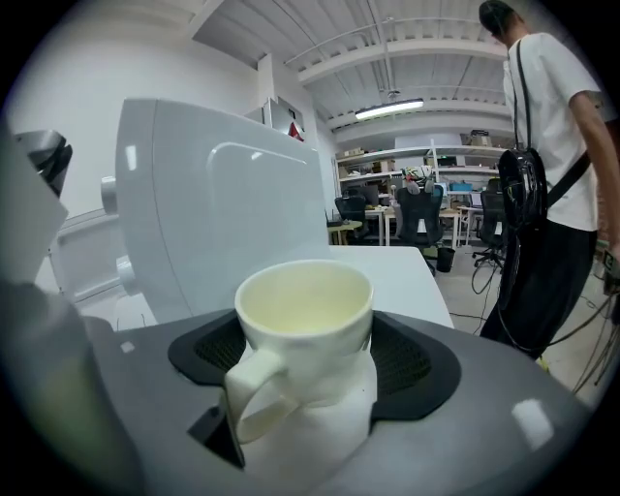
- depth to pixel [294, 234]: 9 in
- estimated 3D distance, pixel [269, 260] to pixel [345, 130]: 151 in
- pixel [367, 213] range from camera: 88 in
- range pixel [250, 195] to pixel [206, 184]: 2 in
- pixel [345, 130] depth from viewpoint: 111 in
